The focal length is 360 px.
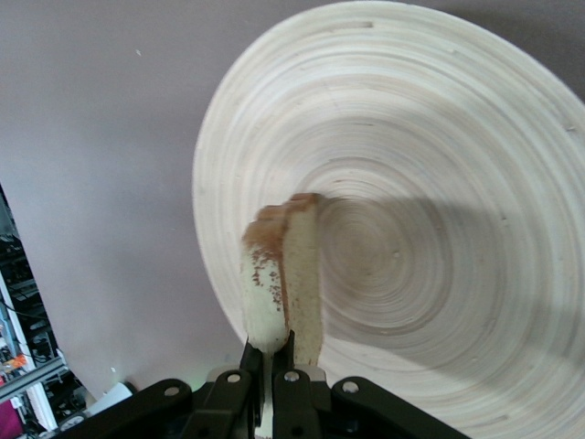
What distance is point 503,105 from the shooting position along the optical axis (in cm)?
15.7

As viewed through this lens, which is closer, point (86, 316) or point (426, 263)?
point (426, 263)

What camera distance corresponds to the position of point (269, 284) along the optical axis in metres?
0.135

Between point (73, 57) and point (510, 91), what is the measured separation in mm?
559

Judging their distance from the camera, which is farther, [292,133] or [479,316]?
[292,133]

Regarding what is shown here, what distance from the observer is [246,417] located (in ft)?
0.362

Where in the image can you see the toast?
(288, 275)

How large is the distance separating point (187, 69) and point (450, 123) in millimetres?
261

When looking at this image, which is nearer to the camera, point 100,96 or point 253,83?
point 253,83

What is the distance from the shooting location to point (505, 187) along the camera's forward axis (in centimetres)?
17.1

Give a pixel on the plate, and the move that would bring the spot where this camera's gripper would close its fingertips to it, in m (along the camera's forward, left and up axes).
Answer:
[439,183], offset (0.033, -0.092, 0.081)

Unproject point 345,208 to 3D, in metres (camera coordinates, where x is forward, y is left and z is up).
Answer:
(0.251, -0.036, 0.009)

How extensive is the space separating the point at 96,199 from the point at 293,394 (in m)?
0.582

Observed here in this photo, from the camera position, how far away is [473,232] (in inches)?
7.62

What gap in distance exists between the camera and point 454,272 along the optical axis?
0.214 m

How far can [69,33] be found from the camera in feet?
1.584

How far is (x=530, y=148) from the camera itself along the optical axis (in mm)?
156

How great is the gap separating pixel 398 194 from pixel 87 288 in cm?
76.6

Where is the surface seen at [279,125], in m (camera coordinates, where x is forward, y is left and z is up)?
(0.249, 0.011, 0.067)
